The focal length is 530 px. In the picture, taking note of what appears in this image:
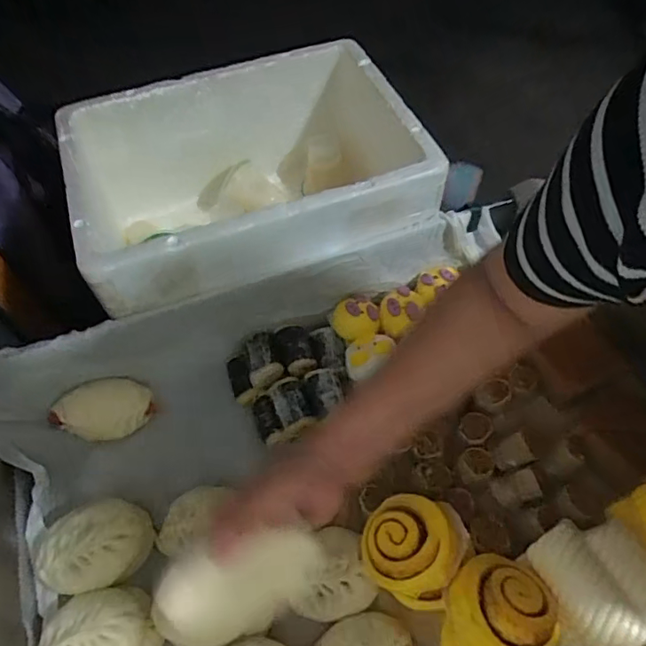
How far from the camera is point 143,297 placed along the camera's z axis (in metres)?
0.625

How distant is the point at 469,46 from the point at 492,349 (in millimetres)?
316

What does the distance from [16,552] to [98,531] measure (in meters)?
0.108

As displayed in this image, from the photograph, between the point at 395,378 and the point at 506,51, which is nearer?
the point at 395,378

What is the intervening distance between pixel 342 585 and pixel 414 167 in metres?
0.483

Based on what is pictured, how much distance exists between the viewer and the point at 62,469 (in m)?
0.651

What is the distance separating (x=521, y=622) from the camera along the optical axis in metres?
0.480

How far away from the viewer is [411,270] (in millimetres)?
750

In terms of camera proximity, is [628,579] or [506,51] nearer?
[628,579]

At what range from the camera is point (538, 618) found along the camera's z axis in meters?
0.483

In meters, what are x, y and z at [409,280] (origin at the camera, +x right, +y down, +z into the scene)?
(0.125, -0.061, 0.763)

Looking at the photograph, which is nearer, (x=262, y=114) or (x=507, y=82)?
(x=507, y=82)

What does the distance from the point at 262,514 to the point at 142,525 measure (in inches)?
9.80

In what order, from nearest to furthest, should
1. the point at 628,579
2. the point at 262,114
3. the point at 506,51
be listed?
the point at 628,579 < the point at 506,51 < the point at 262,114

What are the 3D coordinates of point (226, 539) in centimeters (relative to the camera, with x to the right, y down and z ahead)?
(-7.1, 15.9, 38.6)

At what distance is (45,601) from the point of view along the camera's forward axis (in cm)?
58.2

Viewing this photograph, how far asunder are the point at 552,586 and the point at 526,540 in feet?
0.280

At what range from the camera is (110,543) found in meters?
0.564

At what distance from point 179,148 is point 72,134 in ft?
0.634

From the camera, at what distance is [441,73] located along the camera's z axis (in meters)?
0.574

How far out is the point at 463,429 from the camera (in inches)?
25.69

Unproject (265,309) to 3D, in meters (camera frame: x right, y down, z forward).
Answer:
(-0.077, -0.018, 0.704)

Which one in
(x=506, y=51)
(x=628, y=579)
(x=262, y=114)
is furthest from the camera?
(x=262, y=114)
